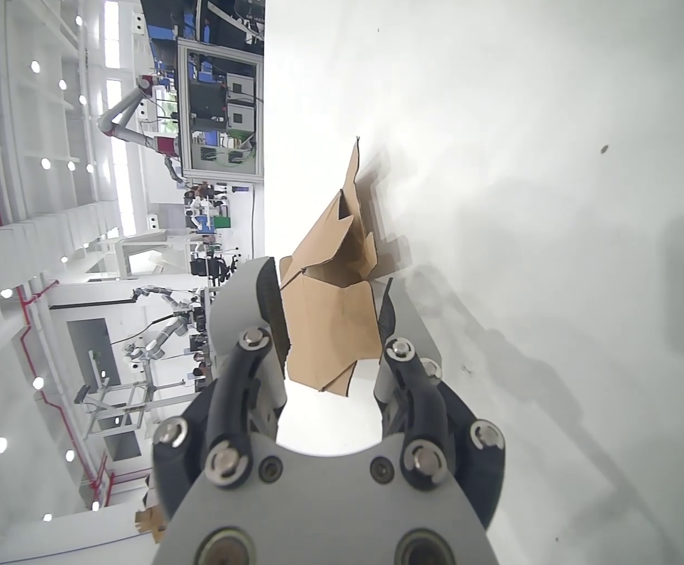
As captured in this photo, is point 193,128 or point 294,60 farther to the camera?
point 193,128

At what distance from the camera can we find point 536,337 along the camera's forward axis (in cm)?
9.4

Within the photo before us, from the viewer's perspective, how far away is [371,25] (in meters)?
0.165

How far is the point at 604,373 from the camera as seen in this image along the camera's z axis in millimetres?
76

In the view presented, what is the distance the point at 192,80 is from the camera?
102.22 inches

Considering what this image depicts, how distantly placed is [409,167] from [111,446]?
9.009 metres

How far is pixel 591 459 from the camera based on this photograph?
79 mm

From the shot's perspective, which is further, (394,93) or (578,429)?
(394,93)

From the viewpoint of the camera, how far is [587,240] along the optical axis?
0.079 metres

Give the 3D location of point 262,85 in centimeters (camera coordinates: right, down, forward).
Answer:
(-81.1, -200.6, 259.2)

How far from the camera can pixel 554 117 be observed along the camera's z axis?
3.31 inches

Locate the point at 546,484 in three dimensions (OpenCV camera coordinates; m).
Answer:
(0.075, 0.074, 0.091)

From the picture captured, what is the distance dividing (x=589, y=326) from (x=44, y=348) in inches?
352.81

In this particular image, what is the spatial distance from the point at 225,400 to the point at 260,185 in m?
3.868

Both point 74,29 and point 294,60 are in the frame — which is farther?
point 74,29

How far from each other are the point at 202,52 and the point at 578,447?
3424 mm

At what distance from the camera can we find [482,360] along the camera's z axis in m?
0.114

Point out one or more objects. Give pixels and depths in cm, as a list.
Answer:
- carton (330,327): 15.4 cm
